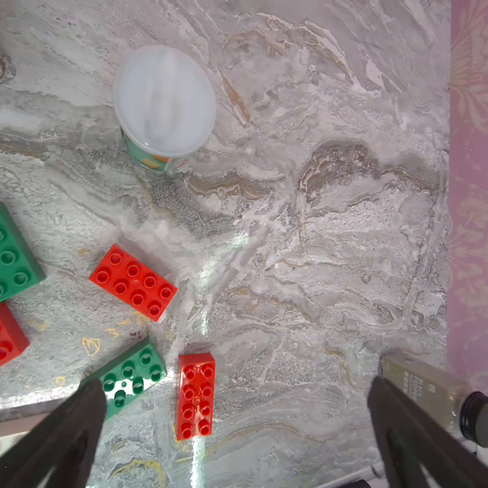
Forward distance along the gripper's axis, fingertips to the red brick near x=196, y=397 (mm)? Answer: Still 97 mm.
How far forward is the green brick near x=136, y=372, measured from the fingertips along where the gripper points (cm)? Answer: Approximately 9.5 cm.
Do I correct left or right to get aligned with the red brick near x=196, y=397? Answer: Left, I think.
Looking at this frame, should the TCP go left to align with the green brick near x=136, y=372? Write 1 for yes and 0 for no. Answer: 1
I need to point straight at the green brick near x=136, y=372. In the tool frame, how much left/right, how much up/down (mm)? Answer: It's 84 mm to the left and 106 mm down.
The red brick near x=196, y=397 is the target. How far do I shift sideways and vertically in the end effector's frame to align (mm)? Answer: The sideways and vertical offset from the gripper's axis to the red brick near x=196, y=397 is 36 mm to the left and 140 mm down.
